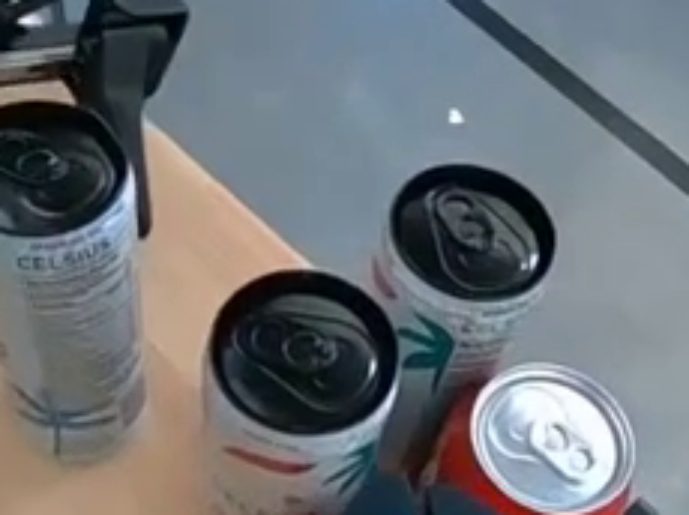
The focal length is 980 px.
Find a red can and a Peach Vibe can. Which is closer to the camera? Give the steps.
Red can: at (537, 486), depth ≈ 29.9 cm
Peach Vibe can: at (304, 423), depth ≈ 26.6 cm
Comparison: 26.6 < 29.9
Closer: Peach Vibe can
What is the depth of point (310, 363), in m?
0.275
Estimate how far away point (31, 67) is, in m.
0.369
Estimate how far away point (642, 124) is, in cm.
203.5
